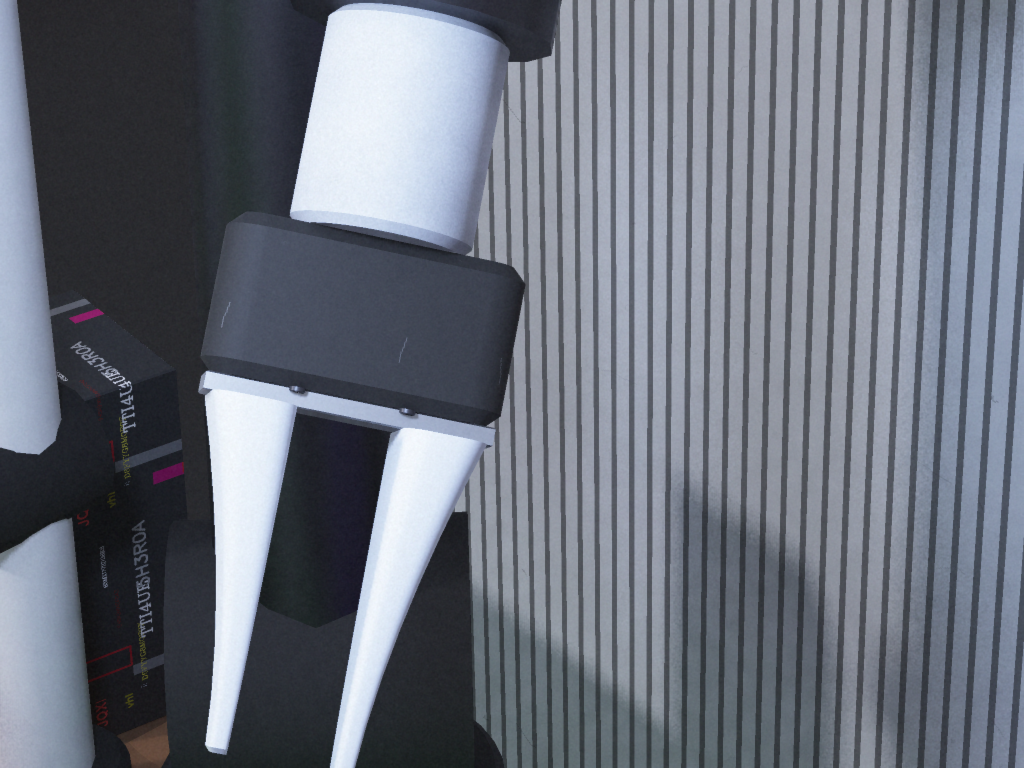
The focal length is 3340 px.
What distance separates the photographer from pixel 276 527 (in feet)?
4.15

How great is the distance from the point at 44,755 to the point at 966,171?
1.442 feet

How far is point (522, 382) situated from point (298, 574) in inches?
16.78

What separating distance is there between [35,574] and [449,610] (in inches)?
6.45

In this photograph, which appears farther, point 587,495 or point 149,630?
point 587,495

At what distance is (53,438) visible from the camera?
1.28 metres

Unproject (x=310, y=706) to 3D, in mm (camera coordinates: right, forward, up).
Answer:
(-77, 1280, -123)

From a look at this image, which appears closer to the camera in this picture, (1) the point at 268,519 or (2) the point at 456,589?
(1) the point at 268,519

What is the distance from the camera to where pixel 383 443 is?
126.0 centimetres

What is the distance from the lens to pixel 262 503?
994mm

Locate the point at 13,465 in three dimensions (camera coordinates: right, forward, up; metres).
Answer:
(-0.190, 1.272, -0.031)

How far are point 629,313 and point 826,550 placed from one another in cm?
15.6

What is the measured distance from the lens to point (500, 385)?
3.338ft

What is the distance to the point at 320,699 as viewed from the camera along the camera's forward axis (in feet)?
4.20

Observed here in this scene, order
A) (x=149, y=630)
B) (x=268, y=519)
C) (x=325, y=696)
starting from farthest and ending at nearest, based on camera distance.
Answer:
(x=149, y=630) → (x=325, y=696) → (x=268, y=519)

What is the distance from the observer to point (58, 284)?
3.65m

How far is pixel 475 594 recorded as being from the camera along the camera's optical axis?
1.79m

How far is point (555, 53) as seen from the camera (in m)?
1.56

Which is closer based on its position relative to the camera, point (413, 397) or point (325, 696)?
point (413, 397)

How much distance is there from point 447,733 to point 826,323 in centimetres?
28.6

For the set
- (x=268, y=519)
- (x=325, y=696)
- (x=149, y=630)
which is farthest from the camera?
(x=149, y=630)

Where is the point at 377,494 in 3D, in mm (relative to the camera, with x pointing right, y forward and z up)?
(-51, 1266, -42)

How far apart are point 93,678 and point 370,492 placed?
0.22 m
